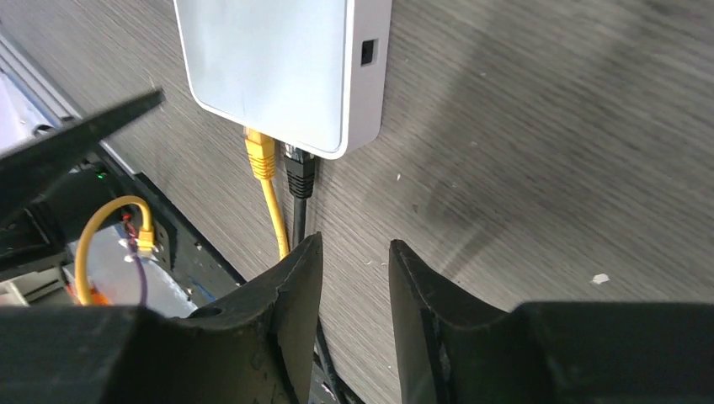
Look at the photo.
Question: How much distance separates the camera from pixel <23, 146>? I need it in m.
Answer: 0.115

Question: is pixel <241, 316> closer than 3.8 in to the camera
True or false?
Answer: true

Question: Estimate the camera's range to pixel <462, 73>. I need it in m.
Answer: 0.120

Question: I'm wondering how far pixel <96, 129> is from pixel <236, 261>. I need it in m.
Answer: 0.173

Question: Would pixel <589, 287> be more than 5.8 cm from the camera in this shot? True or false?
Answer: true

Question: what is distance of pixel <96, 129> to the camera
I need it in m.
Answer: 0.129

